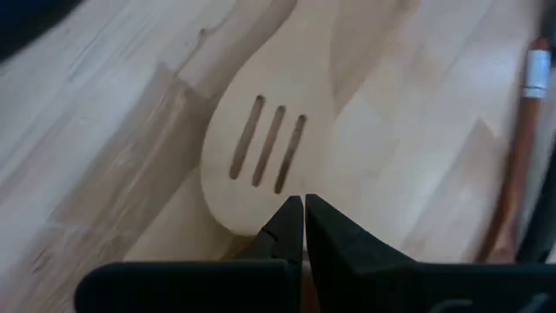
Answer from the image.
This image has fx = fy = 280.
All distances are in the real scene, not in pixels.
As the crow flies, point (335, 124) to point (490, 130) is 5 inches.
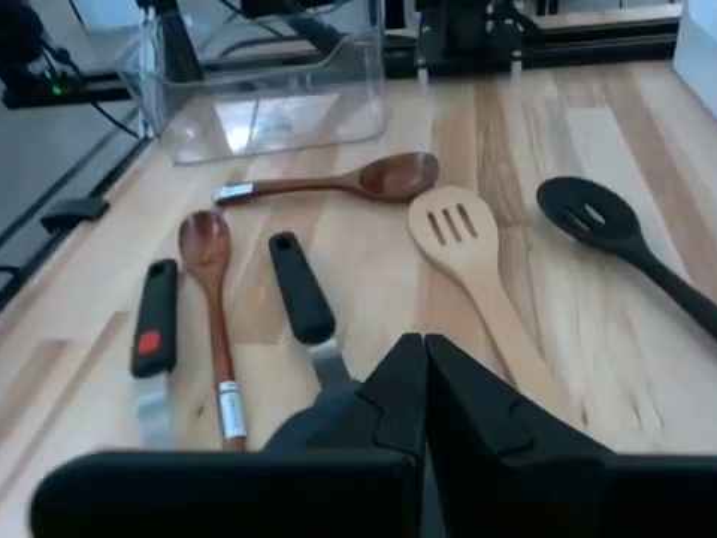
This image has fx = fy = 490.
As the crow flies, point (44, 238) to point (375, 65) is 13 inches.
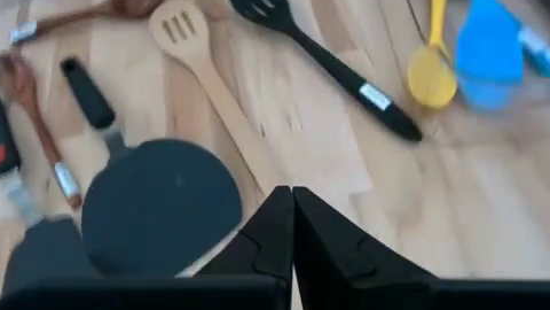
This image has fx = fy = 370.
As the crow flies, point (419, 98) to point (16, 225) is 15 inches.
